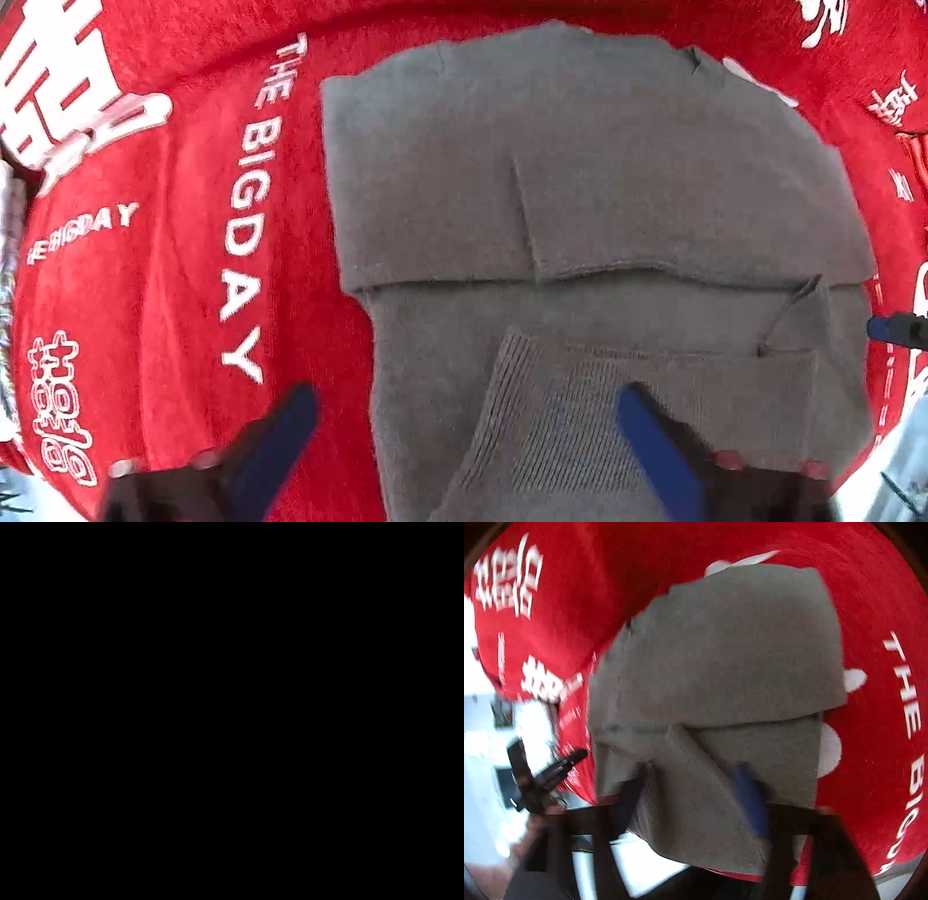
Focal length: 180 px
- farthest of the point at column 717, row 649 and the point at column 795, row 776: The point at column 717, row 649.
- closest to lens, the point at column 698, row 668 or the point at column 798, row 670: The point at column 798, row 670.
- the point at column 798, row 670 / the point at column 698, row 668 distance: 10.9 cm.
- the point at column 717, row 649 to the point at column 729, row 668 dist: 2.9 cm.
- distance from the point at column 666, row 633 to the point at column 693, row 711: 13.3 cm.
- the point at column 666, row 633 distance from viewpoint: 24.2 cm.
